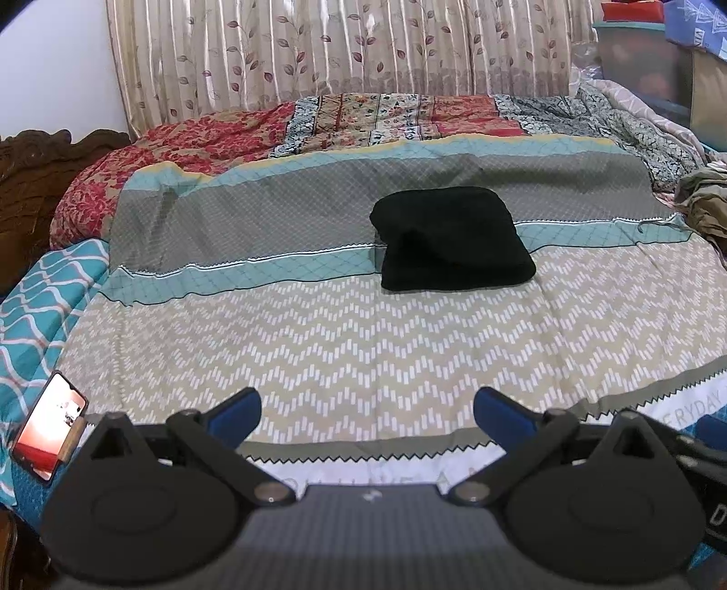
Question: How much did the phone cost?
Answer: The photo can't show that.

Question: For this image, determine the depth of the quilt located at (386, 118).
Answer: 832mm from the camera.

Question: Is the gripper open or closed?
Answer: It's open.

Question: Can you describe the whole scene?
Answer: A bed covered with patterned fabrics in beige, grey, teal and red stands in front of a leaf-patterned curtain. A folded black cloth item lies on the bed, a phone is at the left edge, and storage bins are stacked at the upper right. Black gripper parts with blue pads fill the bottom of the view.

